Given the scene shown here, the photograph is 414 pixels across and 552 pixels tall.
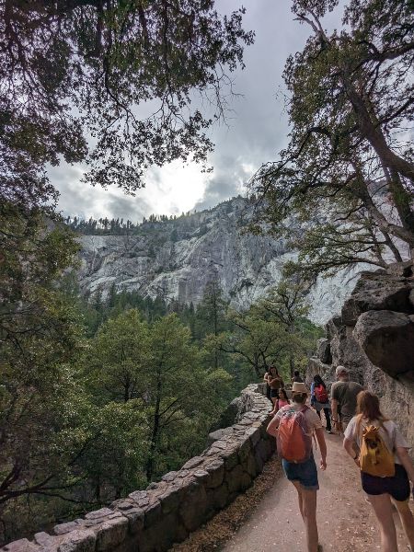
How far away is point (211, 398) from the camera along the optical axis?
18062mm

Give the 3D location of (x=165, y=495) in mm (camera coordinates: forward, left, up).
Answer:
(3791, 551, -2886)

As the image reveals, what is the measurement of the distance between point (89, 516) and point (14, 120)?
6.20 meters

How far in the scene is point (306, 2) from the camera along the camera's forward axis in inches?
269

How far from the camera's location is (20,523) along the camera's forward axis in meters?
12.4

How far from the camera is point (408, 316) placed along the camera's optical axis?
5387 mm

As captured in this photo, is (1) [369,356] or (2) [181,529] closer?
(2) [181,529]

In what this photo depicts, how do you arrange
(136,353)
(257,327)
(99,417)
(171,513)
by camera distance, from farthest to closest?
1. (257,327)
2. (136,353)
3. (99,417)
4. (171,513)

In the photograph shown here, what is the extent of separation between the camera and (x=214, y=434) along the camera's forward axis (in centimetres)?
778

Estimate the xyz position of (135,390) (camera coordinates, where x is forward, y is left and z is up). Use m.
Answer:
(16.81, 4.16, -6.68)

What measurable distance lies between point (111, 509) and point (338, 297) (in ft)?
257

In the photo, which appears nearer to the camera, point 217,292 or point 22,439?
point 22,439

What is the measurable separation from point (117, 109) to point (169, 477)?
653cm

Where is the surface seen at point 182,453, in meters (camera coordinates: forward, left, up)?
(17.53, 1.48, -10.77)

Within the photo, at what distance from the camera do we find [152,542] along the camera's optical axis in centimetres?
348

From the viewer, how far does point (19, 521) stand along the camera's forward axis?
12492mm

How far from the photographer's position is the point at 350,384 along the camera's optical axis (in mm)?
5867

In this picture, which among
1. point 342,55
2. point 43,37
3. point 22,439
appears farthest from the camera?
point 22,439

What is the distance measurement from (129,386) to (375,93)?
16398mm

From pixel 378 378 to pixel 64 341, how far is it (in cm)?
747

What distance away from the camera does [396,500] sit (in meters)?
2.67

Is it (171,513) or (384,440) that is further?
(171,513)

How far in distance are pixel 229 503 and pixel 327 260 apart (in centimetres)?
1118
